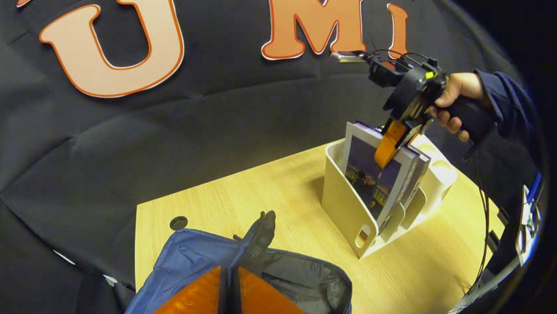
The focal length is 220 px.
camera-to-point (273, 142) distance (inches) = 27.9
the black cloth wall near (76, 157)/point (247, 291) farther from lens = black cloth wall near (76, 157)
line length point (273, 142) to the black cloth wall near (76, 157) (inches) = 23.7
